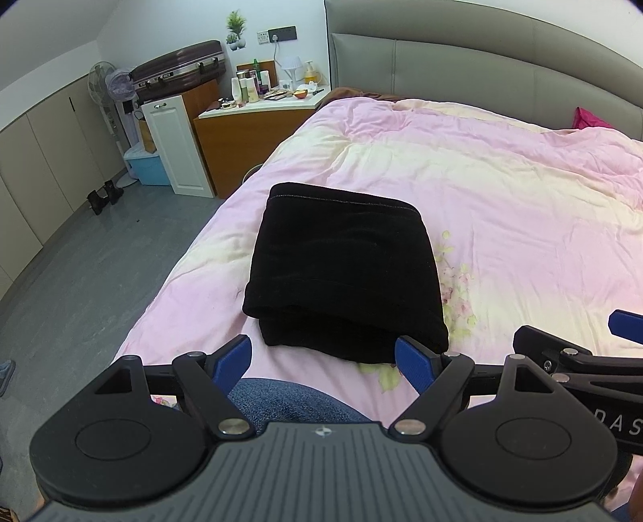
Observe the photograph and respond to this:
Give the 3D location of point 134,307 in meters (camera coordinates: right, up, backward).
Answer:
(-0.912, -0.202, -1.228)

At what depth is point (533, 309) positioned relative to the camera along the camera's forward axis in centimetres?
37.4

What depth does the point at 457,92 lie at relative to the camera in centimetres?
101.4

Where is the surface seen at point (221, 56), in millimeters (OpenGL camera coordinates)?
(-632, 1279, -1430)

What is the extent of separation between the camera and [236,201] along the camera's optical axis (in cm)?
59.5

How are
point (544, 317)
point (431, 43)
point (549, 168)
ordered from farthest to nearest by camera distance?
1. point (431, 43)
2. point (549, 168)
3. point (544, 317)

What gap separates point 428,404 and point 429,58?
1.369 m

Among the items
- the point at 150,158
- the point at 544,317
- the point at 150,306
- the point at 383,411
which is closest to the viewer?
the point at 383,411

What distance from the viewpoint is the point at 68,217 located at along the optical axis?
1.926 m

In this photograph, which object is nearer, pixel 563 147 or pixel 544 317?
pixel 544 317

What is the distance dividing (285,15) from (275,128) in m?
0.726

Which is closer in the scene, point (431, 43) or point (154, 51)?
point (431, 43)

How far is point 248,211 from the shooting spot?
56.8cm

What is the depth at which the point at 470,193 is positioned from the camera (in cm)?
59.2

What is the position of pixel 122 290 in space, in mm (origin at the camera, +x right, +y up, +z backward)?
(-1055, -129, -1312)

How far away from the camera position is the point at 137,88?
1.378 metres

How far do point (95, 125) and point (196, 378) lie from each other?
296.9cm

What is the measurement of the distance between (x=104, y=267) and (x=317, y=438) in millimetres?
1930

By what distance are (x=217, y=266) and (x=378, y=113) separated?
2.379 feet

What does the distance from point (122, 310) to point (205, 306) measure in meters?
1.142

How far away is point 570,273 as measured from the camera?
413 mm

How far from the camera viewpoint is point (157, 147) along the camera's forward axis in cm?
163.7

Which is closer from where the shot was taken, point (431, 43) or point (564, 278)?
point (564, 278)
